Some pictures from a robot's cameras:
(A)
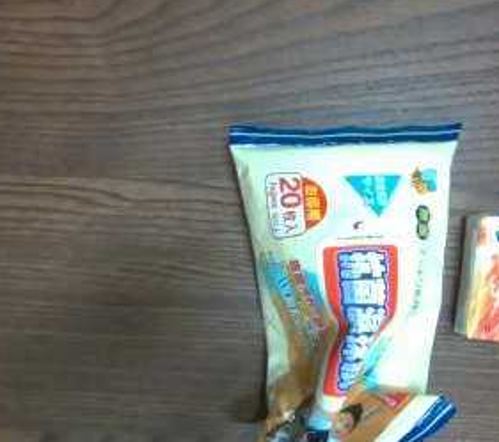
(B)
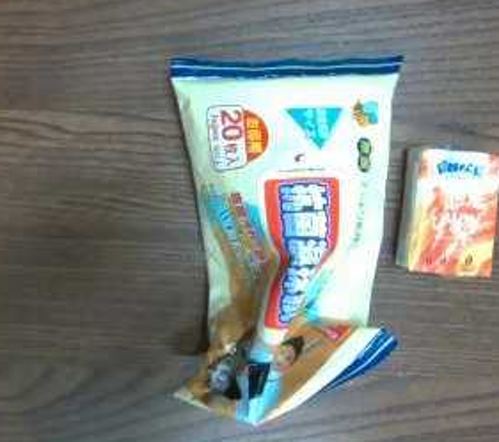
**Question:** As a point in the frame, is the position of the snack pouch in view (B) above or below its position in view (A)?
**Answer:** above

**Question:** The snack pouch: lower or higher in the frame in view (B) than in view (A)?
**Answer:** higher

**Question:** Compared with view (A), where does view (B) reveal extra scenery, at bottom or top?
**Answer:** bottom

